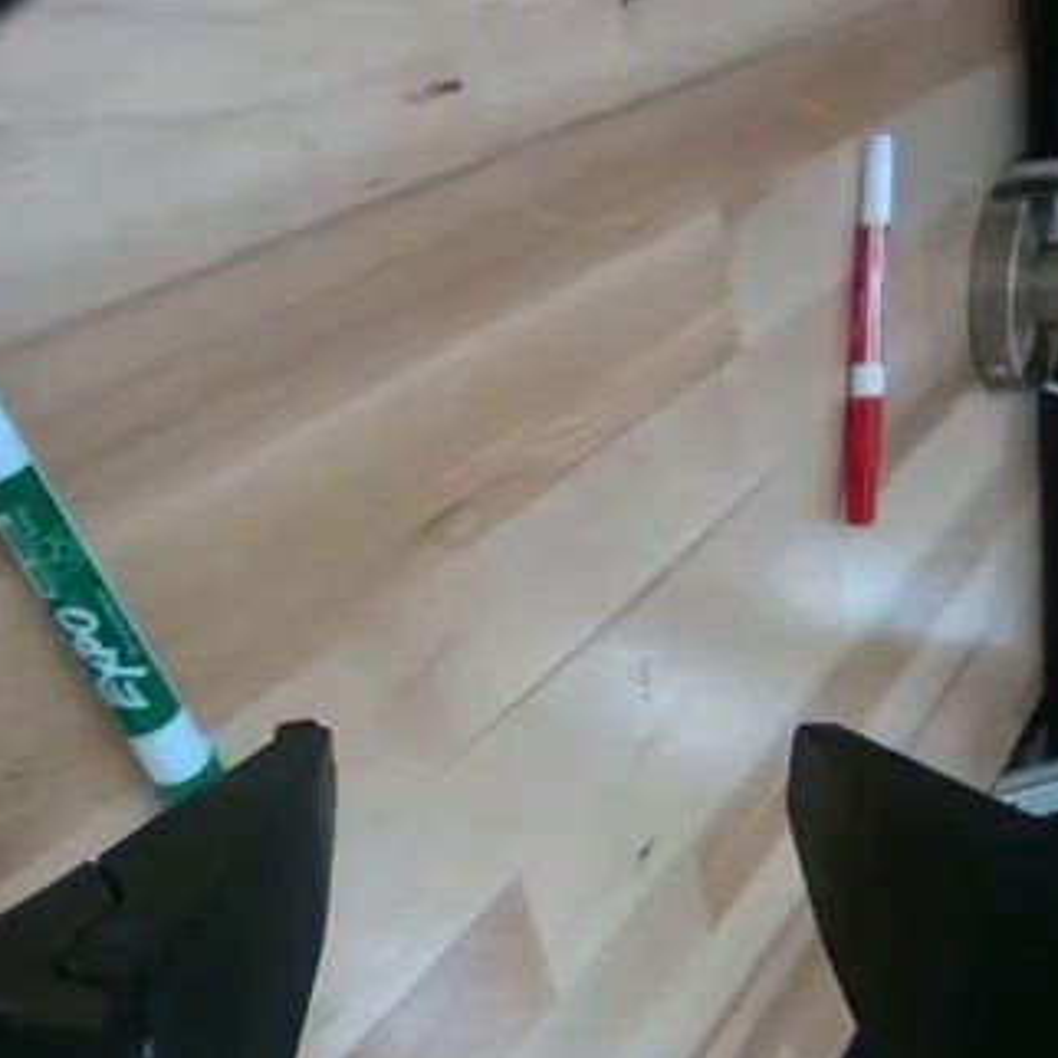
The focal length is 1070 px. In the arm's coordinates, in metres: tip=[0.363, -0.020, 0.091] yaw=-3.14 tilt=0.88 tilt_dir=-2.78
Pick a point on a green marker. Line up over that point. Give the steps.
Green marker: pixel (44, 576)
Going straight down, the gripper lands at: (104, 684)
Error right in the picture ≈ -0.009 m
Error up in the picture ≈ 0.018 m
Picture right, in the arm's axes = (cos(yaw), sin(yaw)) = (cos(-3.14), sin(-3.14)) = (-1.000, -0.002)
Picture up, in the arm's axes = (-sin(yaw), cos(yaw)) = (0.002, -1.000)
Move = error right × picture right + error up × picture up = -0.009 × (-1.000, -0.002) + 0.018 × (0.002, -1.000) = (0.009, -0.018) m
Goal = tip + move = (0.363, -0.020) + (0.009, -0.018) = (0.372, -0.038) m
Length of the move = √(0.009² + (-0.018)²) = 0.02012 m
Lined up already (within 0.02 m)? 0.02012 ≥ 0.02, so no
